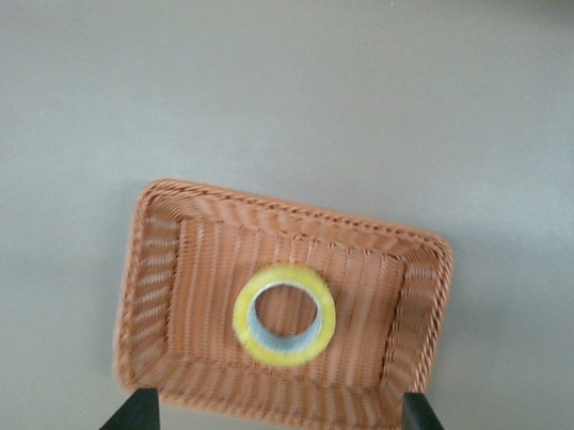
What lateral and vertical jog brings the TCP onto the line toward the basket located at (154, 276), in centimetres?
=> 16.6 centimeters left / 1.4 centimeters up
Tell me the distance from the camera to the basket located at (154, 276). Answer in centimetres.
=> 47.2 centimeters
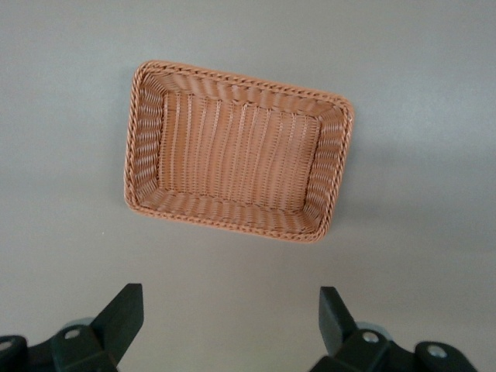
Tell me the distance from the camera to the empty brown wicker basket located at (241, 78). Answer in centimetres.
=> 45.4 centimeters
